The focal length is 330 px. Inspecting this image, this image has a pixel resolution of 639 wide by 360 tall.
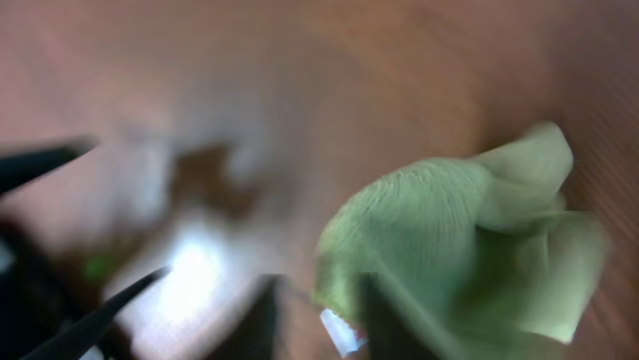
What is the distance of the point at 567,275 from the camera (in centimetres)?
29.7

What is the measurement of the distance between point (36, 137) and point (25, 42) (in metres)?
0.098

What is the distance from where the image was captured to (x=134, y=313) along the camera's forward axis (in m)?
0.347

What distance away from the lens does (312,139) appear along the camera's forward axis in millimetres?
322

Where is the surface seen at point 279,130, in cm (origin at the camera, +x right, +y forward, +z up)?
(-3.7, 32.3, 4.8)

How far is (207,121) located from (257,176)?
0.075m

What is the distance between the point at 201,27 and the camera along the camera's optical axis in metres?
0.320

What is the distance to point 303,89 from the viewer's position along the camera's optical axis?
31.9 centimetres

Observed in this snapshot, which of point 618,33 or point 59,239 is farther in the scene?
point 59,239

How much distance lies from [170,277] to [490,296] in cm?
32.4

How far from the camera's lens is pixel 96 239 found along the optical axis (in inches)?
13.54

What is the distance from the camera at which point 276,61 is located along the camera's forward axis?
31.8 centimetres

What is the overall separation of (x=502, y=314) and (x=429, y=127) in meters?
0.192

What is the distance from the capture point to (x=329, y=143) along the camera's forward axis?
12.64 inches

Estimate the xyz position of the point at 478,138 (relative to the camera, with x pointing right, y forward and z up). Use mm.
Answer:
(157, 312, 39)

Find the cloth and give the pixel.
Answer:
(450,230)
